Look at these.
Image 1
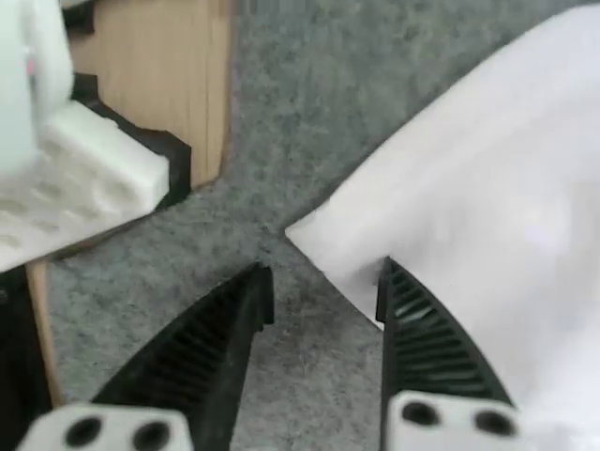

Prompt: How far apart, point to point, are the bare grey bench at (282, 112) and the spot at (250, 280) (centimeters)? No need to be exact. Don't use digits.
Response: Five centimetres.

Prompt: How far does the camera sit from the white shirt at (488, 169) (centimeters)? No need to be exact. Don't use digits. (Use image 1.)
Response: Twelve centimetres.

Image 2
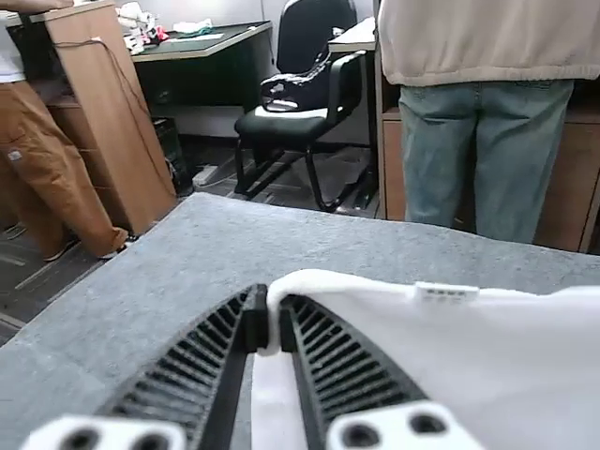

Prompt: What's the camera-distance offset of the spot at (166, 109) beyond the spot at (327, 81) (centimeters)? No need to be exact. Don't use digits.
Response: Seventy-six centimetres.

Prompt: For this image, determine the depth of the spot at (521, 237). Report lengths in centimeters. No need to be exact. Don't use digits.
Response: Ninety-six centimetres.

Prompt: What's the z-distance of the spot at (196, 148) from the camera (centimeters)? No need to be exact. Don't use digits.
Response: Two hundred seventy-five centimetres.

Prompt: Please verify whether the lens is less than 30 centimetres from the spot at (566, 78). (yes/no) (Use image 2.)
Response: No.

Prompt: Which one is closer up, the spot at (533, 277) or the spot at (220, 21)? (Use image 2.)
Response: The spot at (533, 277).

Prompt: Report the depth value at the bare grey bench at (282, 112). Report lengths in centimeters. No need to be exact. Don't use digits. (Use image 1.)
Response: Eleven centimetres.

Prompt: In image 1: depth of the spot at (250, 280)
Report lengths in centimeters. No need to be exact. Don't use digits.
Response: Twelve centimetres.

